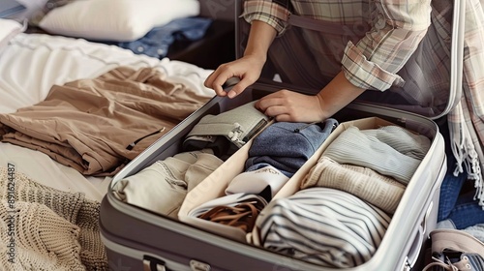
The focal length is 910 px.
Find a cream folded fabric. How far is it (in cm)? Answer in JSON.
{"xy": [166, 181], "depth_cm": 179.3}
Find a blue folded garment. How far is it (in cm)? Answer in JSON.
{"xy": [168, 36], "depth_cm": 335.6}
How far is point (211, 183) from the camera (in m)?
1.763
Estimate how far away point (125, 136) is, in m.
2.252
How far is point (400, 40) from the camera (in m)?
1.910
